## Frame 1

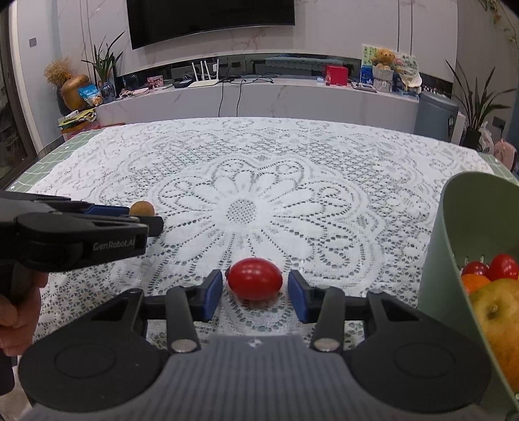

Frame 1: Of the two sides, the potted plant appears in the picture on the left.
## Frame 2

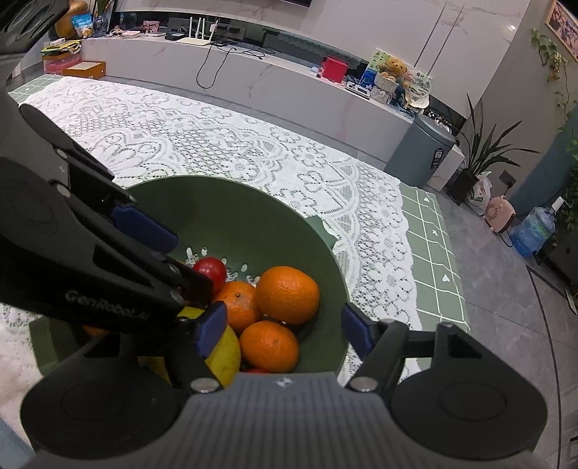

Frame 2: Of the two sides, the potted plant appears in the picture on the right.
